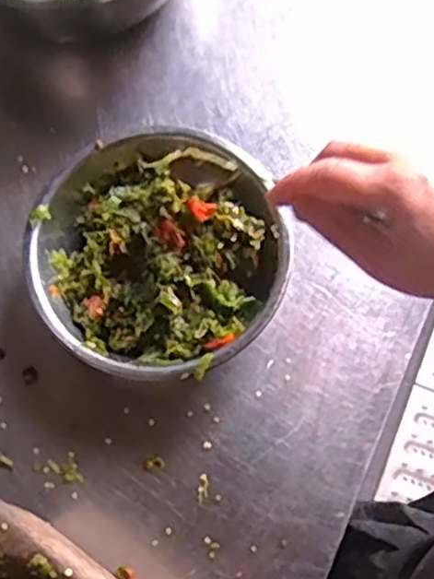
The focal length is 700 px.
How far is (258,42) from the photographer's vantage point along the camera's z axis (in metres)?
0.63

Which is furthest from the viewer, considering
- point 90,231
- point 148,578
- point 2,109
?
point 2,109

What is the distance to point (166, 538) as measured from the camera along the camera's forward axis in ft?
1.59

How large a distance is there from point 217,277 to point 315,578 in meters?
0.23

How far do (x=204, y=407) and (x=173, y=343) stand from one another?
5.7cm

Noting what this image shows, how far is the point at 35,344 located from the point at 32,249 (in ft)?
0.25

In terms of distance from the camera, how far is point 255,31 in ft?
2.07

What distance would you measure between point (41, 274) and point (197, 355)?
12.7cm

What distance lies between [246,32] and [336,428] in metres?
0.34

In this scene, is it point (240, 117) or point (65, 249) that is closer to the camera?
point (65, 249)

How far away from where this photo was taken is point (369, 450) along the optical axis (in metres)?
0.51

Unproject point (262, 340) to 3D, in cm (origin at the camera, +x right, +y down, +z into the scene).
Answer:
(3.4, 4.1, 53.5)

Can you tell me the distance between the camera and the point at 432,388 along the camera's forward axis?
1.35 metres

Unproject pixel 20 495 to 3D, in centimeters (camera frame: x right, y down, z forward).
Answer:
(-14.4, 15.1, 49.5)

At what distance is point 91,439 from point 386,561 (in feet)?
0.75

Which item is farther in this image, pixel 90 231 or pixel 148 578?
pixel 90 231

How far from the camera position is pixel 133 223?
20.17 inches

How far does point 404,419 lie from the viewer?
4.329 feet

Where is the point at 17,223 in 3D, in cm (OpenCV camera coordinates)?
(-15.9, -5.0, 57.3)

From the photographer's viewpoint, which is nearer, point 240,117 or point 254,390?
point 254,390

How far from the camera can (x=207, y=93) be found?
2.010ft

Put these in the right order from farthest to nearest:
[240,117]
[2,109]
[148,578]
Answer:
[2,109] → [240,117] → [148,578]

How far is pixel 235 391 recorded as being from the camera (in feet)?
1.71
